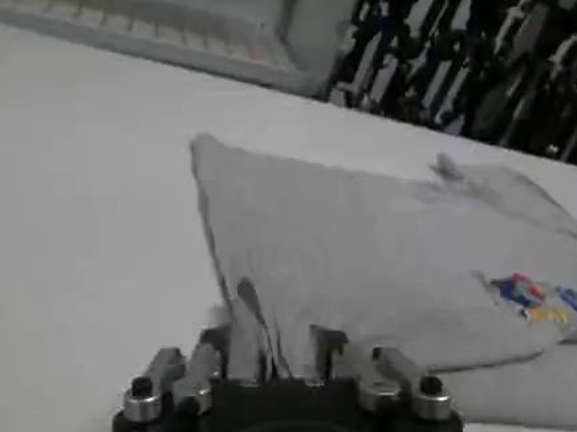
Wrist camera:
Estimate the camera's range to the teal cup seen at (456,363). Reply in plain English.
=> I can't find the teal cup in this picture.
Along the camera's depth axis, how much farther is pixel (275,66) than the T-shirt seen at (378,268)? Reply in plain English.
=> Taking the T-shirt seen at (378,268) as the reference, pixel (275,66) is farther away by 25.0 in.
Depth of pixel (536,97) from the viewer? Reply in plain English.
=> In this image, the depth of pixel (536,97) is roughly 58.5 in.
